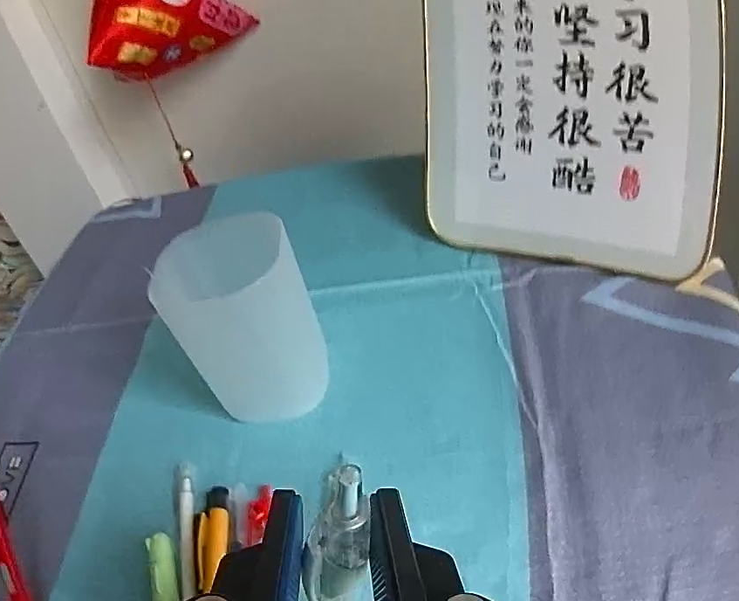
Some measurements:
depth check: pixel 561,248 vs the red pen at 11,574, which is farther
pixel 561,248
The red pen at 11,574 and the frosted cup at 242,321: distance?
17.3 cm
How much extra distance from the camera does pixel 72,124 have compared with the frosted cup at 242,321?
43.5 cm
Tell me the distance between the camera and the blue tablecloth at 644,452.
23.4 cm
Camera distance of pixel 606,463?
23.4 cm
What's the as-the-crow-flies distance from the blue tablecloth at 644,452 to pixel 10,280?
125.4 cm
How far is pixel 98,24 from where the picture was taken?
46.8 cm
